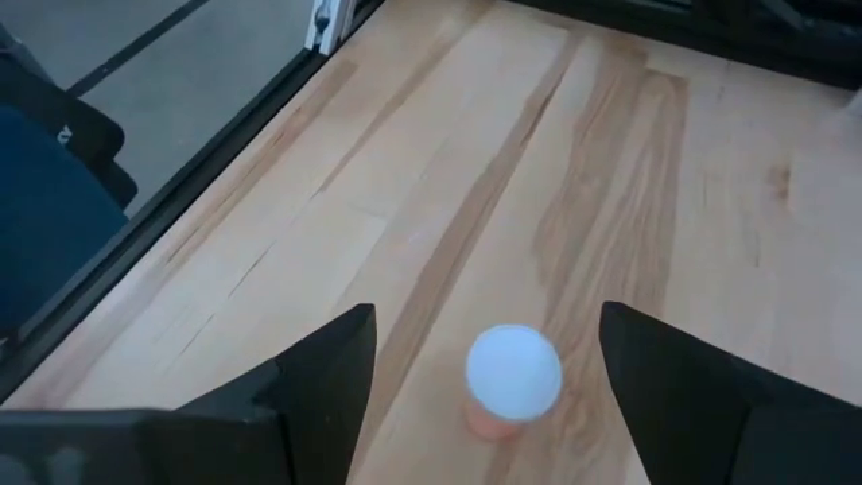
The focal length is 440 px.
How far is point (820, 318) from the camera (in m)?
0.19
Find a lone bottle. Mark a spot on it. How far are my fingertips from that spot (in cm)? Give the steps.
Where the fingertips would meet: pixel (475, 319), depth: about 10.9 cm
Lone bottle: pixel (513, 377), depth: about 11.8 cm
Forward = object depth - fingertip depth = 11.8 - 10.9 = 0.9 cm
Right of the fingertips: about 1.1 cm
Down from the fingertips: about 1.7 cm
Distance = sqrt(forward^2 + right^2 + down^2) = sqrt(0.9^2 + 1.1^2 + 1.7^2) = 2.2 cm
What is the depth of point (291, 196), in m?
0.23
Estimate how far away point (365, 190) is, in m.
0.23
